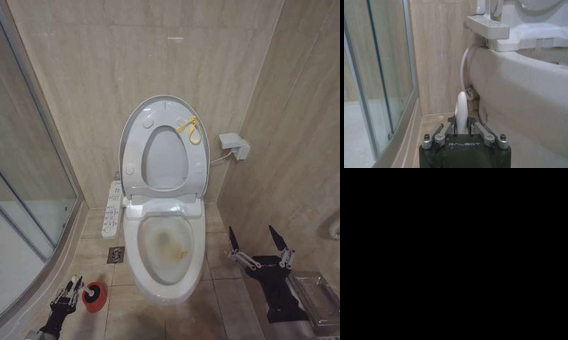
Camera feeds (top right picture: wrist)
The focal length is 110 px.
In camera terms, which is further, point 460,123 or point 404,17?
point 404,17

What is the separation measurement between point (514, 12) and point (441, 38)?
394 mm

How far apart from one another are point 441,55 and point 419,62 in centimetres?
13.4

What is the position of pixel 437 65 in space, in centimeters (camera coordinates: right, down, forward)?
(-11.2, -8.9, 70.3)

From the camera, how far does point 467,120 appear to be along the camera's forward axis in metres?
0.184

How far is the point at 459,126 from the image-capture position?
0.182 m

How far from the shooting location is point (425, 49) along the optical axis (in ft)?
2.219

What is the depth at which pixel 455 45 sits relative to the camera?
69.6cm

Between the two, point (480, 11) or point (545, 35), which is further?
point (480, 11)

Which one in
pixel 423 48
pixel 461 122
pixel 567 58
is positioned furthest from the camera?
pixel 423 48

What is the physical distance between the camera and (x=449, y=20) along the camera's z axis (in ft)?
2.181

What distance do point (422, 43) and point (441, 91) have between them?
25.0 cm

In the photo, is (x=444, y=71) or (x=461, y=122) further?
(x=444, y=71)

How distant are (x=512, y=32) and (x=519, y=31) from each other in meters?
0.032

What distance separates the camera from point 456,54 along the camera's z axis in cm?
70.9

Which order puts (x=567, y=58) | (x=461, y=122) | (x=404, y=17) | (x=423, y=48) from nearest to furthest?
(x=461, y=122), (x=567, y=58), (x=404, y=17), (x=423, y=48)

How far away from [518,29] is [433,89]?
517mm

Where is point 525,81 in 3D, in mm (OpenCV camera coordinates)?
(183, -8, 295)

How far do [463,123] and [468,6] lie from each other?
62.3cm

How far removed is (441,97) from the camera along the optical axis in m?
0.753

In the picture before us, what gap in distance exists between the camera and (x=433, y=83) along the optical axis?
720 millimetres

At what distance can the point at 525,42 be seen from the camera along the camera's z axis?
1.433 ft

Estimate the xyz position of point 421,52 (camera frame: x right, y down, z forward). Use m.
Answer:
(-0.207, -0.145, 0.675)
